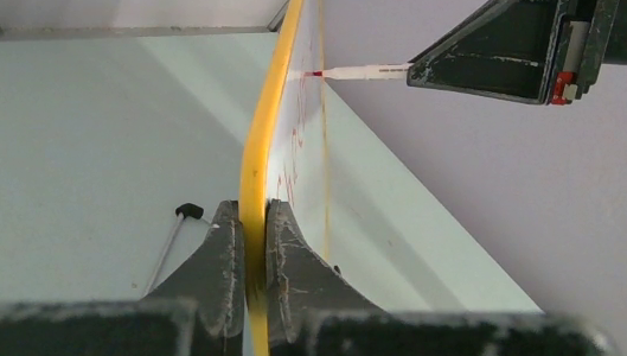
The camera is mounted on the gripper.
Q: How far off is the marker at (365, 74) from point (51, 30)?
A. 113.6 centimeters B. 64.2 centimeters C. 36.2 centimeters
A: C. 36.2 centimeters
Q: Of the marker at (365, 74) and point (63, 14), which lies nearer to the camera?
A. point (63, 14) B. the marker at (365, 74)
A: B. the marker at (365, 74)
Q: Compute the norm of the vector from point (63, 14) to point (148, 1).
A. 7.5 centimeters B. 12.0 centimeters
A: B. 12.0 centimeters
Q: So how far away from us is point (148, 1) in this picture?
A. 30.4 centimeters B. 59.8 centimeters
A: B. 59.8 centimeters
